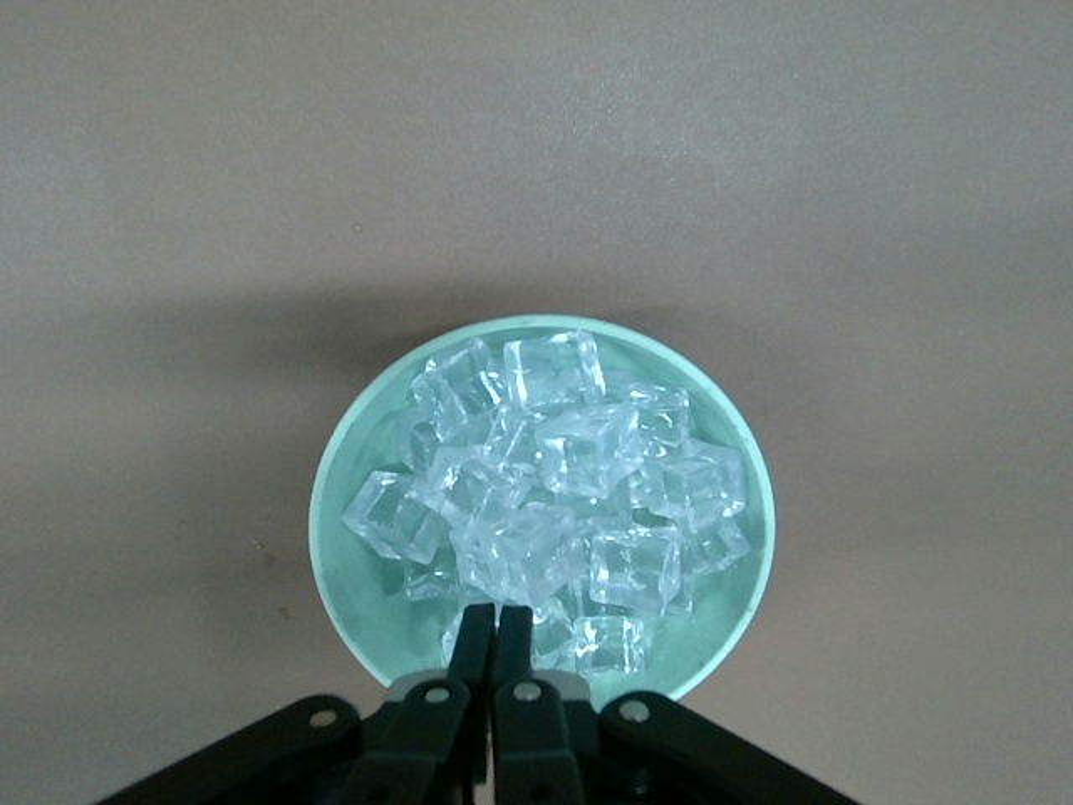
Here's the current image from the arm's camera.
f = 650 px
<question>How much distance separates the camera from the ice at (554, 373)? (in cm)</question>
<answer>I'd estimate 18.2cm.</answer>
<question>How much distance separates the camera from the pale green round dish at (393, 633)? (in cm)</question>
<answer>I'd estimate 20.3cm.</answer>
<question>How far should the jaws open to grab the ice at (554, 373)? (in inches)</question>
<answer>1.0in, roughly.</answer>
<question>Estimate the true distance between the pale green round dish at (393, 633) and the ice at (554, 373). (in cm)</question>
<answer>Straight line: 9.7cm.</answer>
